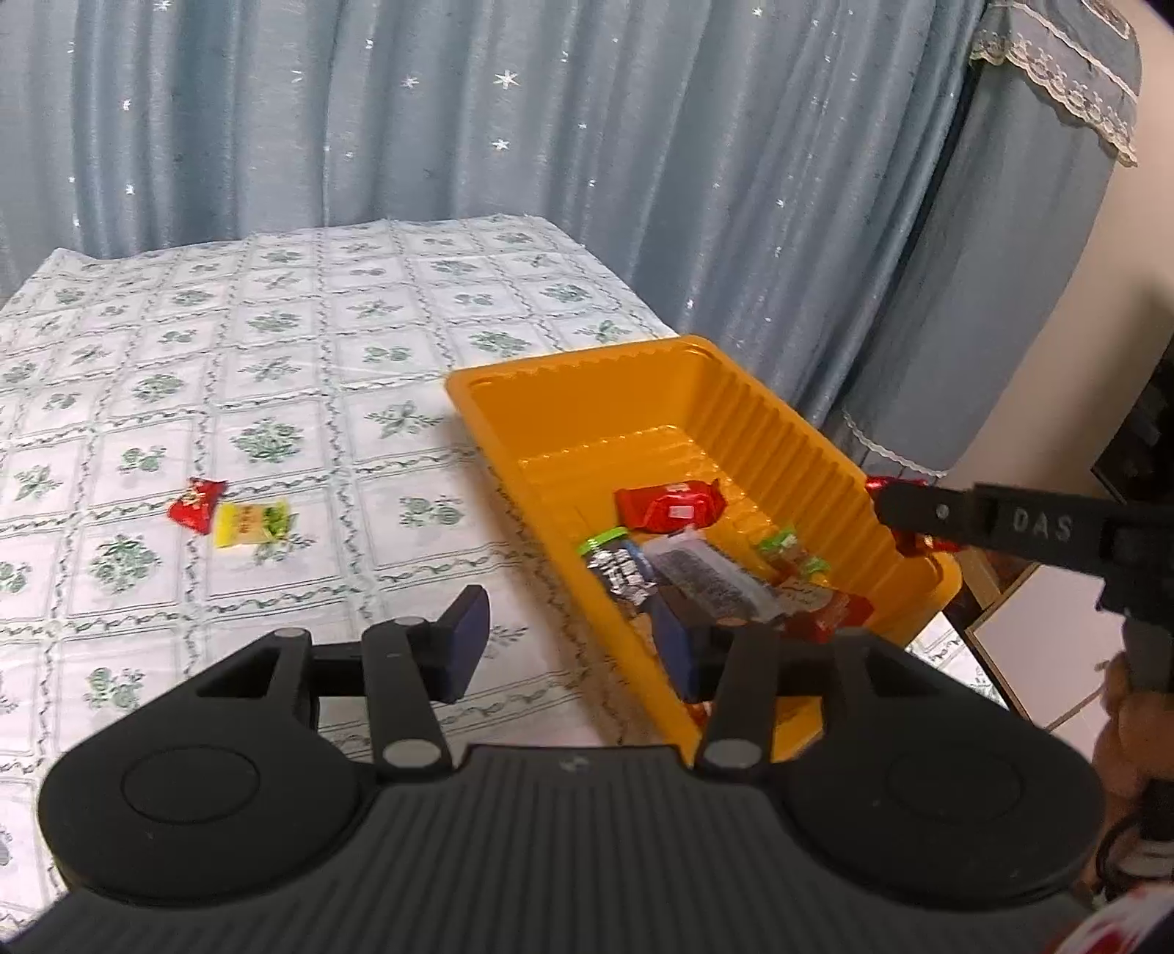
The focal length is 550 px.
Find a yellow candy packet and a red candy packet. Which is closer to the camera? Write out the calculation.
Yellow candy packet: pixel (238, 521), depth ≈ 28.4 cm
Red candy packet: pixel (662, 508), depth ≈ 33.2 cm
Depths: 28.4 < 33.2
Answer: yellow candy packet
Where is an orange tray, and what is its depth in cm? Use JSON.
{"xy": [569, 428], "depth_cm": 38.6}
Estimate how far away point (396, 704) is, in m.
0.071
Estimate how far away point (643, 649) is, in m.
0.211
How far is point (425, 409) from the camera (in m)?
0.396
